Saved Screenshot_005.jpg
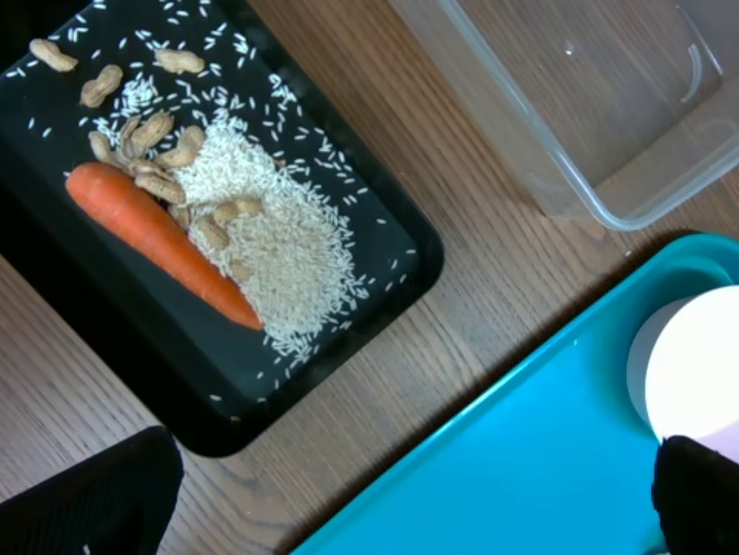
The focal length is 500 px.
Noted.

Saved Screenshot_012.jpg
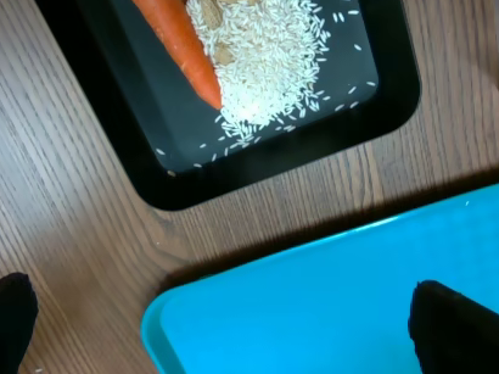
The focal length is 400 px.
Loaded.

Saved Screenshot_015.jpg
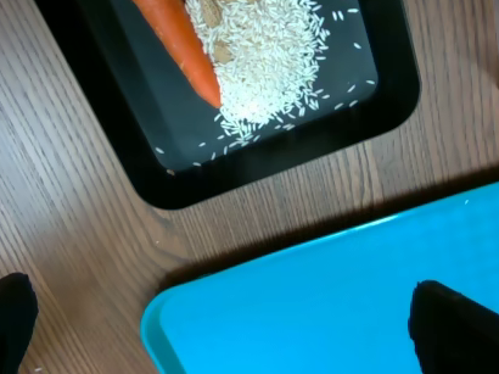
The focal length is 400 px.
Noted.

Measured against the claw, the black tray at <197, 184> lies left.
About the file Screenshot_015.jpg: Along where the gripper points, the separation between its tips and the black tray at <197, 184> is 174 mm.
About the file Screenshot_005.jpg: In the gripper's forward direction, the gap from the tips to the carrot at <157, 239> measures 195 mm.
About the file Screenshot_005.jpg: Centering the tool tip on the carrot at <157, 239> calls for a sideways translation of 150 mm left.
